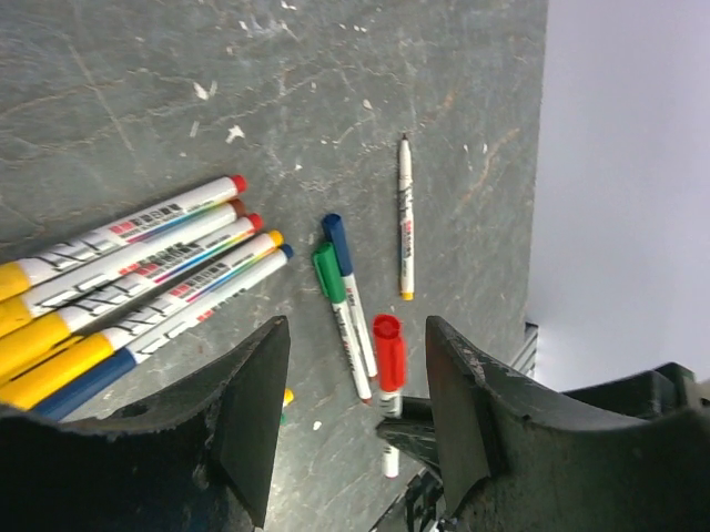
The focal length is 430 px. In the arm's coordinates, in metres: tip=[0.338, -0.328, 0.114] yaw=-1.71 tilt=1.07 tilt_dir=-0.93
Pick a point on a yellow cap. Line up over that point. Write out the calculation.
Yellow cap: pixel (13, 277)
Going straight down, the gripper lands at: (202, 282)
Error right in the picture ≈ -0.070 m
Error up in the picture ≈ 0.016 m
Picture right, in the arm's axes = (cos(yaw), sin(yaw)) = (cos(-1.71), sin(-1.71)) = (-0.139, -0.990)
Picture up, in the arm's axes = (-sin(yaw), cos(yaw)) = (0.990, -0.139)
Move = error right × picture right + error up × picture up = -0.070 × (-0.139, -0.990) + 0.016 × (0.990, -0.139) = (0.026, 0.067) m
New position = tip + move = (0.338, -0.328) + (0.026, 0.067) = (0.364, -0.261) m
Length of the move = √(0.026² + 0.067²) = 0.072 m
Already lined up (within 0.02 m)? 0.072 ≥ 0.02, so no
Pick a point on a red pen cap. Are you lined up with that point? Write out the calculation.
Red pen cap: pixel (391, 348)
Going straight down, the gripper lands at: (202, 282)
Error right in the picture ≈ 0.022 m
Error up in the picture ≈ -0.017 m
Picture right, in the arm's axes = (cos(yaw), sin(yaw)) = (cos(-1.71), sin(-1.71)) = (-0.139, -0.990)
Picture up, in the arm's axes = (-sin(yaw), cos(yaw)) = (0.990, -0.139)
Move = error right × picture right + error up × picture up = 0.022 × (-0.139, -0.990) + (-0.017) × (0.990, -0.139) = (-0.020, -0.019) m
New position = tip + move = (0.338, -0.328) + (-0.020, -0.019) = (0.318, -0.347) m
Length of the move = √((-0.020)² + (-0.019)²) = 0.028 m
Lined up (within 0.02 m)? 0.028 ≥ 0.02, so no
